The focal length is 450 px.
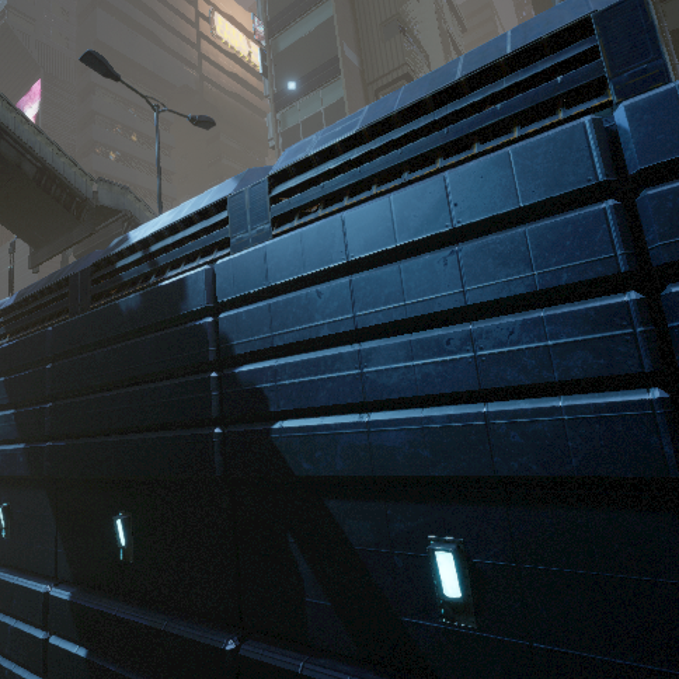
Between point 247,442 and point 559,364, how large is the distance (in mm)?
4522

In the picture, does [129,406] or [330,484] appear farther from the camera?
[129,406]

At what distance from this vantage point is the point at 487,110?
18.3ft

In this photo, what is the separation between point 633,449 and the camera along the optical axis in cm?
427

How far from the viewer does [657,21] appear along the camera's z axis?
1614 centimetres

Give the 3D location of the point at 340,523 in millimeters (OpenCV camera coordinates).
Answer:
(-4, 2479, 6219)

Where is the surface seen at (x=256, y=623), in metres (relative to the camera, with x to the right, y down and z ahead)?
(-1.27, 4.25, 6.95)

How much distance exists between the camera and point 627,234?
440 cm

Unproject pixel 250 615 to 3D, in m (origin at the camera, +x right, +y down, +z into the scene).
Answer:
(-1.37, 4.17, 7.02)

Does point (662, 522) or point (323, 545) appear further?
point (323, 545)

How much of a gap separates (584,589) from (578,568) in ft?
0.62

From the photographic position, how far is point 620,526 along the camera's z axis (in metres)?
4.48

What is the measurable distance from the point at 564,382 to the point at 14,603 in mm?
13319

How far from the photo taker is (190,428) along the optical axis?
8.06 meters

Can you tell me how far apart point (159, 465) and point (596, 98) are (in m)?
8.50

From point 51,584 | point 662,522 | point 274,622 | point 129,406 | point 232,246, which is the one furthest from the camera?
point 51,584

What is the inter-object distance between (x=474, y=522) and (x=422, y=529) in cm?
66

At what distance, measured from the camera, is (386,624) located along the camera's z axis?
18.9 feet

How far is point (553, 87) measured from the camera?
17.0 feet

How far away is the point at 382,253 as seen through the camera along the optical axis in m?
5.85

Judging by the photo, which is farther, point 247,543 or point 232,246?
point 232,246

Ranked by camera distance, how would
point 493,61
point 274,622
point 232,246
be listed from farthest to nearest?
point 232,246 > point 274,622 > point 493,61

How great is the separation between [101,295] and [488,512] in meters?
10.1
